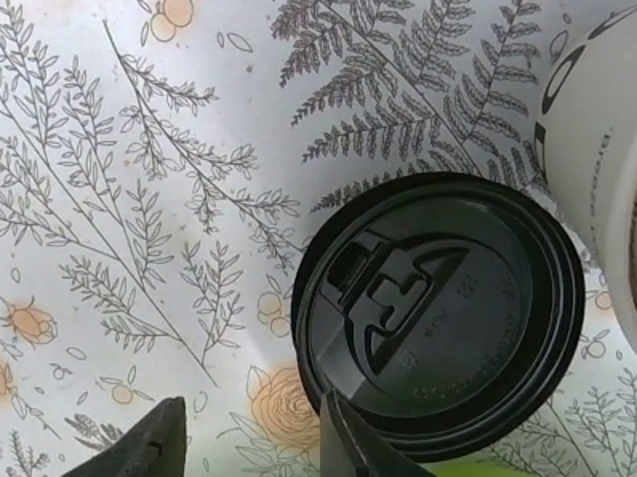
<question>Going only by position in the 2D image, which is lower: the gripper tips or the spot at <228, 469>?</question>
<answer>the spot at <228, 469></answer>
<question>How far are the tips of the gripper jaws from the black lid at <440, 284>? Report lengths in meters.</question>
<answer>0.088</answer>
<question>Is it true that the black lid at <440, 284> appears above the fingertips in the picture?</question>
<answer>yes</answer>
